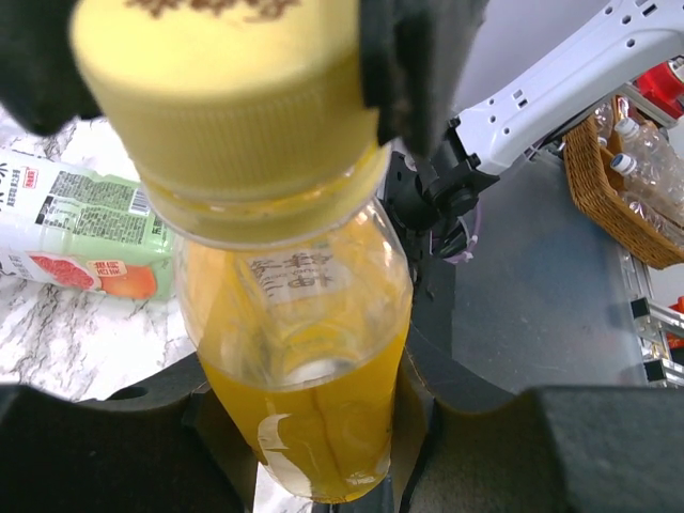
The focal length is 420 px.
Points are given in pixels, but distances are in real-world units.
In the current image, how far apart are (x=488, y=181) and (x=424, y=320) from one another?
17.6cm

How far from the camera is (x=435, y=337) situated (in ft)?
1.629

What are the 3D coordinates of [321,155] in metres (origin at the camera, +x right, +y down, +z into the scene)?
(-0.003, -0.012, 0.047)

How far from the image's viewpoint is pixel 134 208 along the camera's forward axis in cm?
31.7

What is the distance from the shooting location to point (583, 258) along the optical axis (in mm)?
714

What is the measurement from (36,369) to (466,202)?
409 mm

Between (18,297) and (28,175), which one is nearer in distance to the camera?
(28,175)

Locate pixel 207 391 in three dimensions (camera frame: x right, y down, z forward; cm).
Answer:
(-2.6, 2.4, 7.8)

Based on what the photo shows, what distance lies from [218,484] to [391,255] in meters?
0.057

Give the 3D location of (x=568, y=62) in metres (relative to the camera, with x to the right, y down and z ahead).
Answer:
(0.186, -0.167, 0.347)

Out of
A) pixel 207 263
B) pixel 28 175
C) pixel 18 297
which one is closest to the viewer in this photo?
pixel 207 263

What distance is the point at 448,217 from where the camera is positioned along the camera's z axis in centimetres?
46.5

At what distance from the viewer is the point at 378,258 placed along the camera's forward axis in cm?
7.5

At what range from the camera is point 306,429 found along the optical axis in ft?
0.287

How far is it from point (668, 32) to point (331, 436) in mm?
375

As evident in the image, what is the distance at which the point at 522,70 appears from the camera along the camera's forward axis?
67.4 cm

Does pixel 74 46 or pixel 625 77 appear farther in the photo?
pixel 625 77

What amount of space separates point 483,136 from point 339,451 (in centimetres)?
37.2

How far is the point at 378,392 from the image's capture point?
0.088 metres

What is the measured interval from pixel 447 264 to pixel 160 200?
527mm

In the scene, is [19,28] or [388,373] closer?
[19,28]

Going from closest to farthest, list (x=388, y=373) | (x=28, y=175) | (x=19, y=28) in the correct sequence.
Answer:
(x=19, y=28)
(x=388, y=373)
(x=28, y=175)

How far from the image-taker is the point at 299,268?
65mm
